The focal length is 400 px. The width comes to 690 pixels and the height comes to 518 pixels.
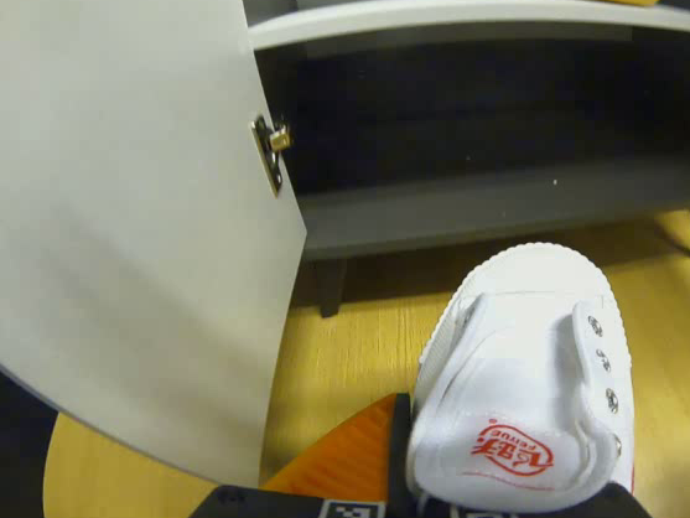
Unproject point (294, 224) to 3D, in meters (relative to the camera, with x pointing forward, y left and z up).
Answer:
(0.319, 0.042, 0.030)

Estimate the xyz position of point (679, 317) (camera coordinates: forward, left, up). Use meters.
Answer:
(0.306, -0.346, -0.087)

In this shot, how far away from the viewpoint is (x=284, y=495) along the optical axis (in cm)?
7.8

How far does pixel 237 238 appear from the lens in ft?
0.750

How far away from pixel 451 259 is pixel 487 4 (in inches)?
12.62

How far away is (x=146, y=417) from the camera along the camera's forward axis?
0.434ft

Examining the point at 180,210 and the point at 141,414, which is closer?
the point at 141,414

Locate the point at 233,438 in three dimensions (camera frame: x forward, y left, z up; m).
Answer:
(0.188, 0.063, -0.110)

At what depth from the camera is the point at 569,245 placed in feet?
1.387

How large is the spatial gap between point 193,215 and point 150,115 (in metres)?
0.059

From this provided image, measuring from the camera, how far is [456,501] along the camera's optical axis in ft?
0.247

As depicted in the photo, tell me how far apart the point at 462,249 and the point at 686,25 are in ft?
1.216

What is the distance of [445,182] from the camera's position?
1.210 feet

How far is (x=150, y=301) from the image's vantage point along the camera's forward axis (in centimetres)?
15.0

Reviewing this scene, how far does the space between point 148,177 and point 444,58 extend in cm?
46.5

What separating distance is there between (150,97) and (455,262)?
0.380 m

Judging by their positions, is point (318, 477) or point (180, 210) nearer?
point (318, 477)

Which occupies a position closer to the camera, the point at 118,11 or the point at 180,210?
the point at 118,11

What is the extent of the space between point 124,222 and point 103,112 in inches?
1.89

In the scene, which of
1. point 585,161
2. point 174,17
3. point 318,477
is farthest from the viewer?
point 585,161

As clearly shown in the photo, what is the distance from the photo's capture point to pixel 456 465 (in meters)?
0.086

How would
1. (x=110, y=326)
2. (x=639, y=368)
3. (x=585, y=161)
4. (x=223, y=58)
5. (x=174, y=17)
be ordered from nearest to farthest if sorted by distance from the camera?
(x=110, y=326) < (x=174, y=17) < (x=223, y=58) < (x=639, y=368) < (x=585, y=161)

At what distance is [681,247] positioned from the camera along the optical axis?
0.368m
